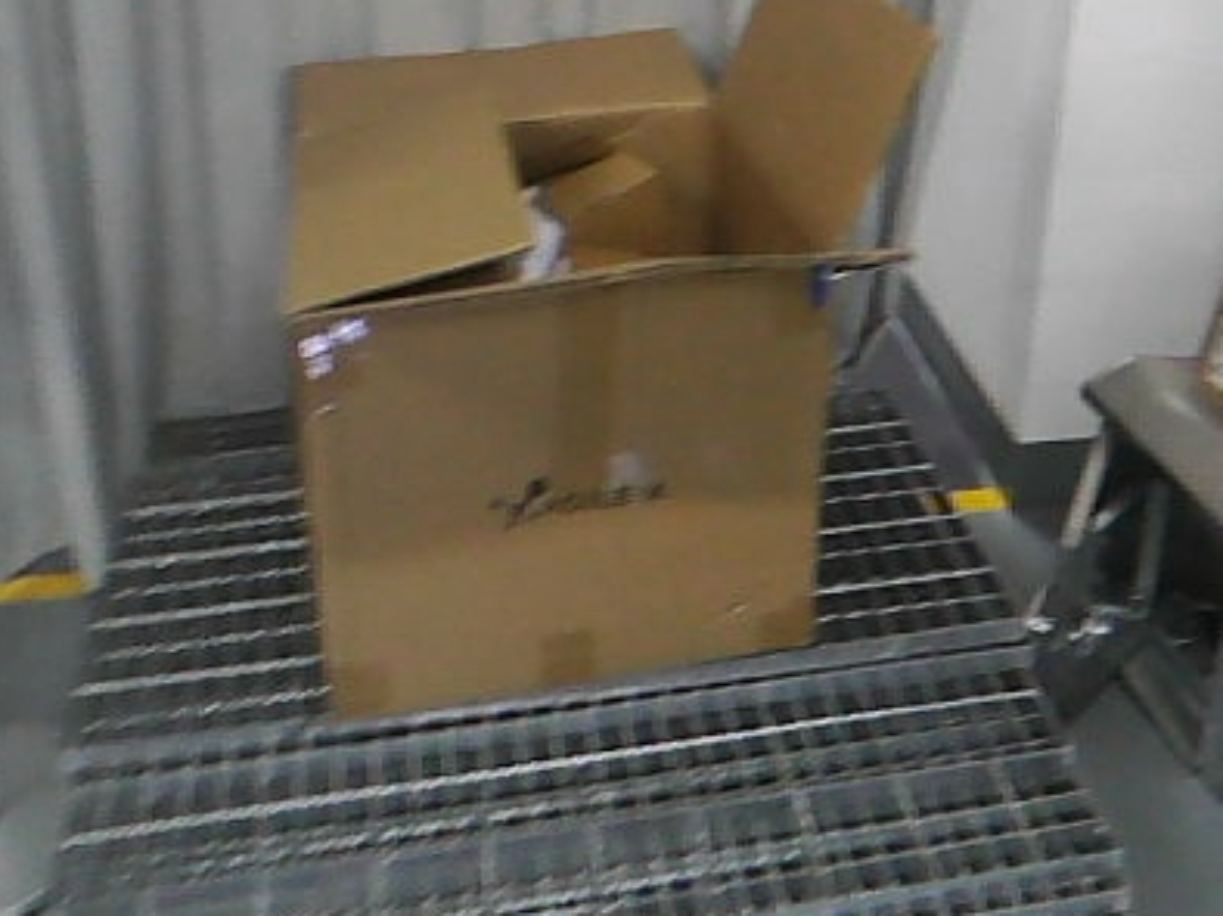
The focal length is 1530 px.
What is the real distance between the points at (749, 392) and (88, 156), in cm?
93.7
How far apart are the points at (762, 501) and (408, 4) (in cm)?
81.4
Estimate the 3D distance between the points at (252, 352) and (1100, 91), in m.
1.210
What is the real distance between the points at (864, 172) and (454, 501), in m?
0.500
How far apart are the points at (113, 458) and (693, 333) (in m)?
0.951
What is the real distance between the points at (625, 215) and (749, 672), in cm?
52.0
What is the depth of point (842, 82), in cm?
155.0
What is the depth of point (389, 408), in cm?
140.0
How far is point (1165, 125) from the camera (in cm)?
194.0
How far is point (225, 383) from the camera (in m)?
2.182
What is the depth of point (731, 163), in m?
1.856
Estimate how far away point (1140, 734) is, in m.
1.807
